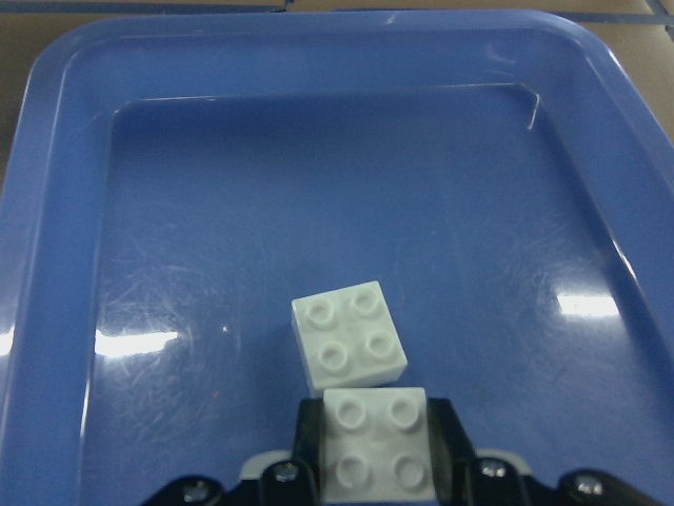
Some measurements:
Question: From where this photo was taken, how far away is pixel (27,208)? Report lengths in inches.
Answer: Depth: 6.6 inches.

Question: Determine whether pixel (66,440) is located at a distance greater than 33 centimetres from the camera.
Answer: No

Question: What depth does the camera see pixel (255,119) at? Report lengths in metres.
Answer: It's roughly 0.235 metres from the lens.

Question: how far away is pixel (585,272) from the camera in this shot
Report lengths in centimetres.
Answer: Its depth is about 20.6 centimetres.

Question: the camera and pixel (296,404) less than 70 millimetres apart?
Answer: No

